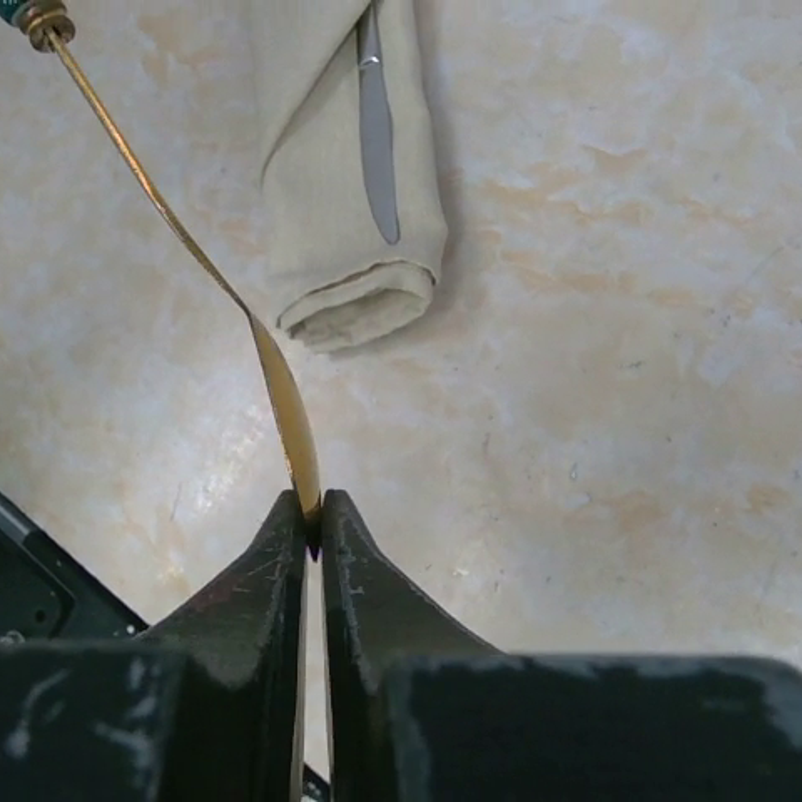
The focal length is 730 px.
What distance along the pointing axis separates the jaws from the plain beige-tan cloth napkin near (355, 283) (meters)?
0.161 m
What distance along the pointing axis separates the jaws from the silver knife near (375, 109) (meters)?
0.246 m
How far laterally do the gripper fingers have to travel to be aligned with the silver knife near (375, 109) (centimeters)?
right 2.2 cm
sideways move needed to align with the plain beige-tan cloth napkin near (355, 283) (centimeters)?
right 1.2 cm
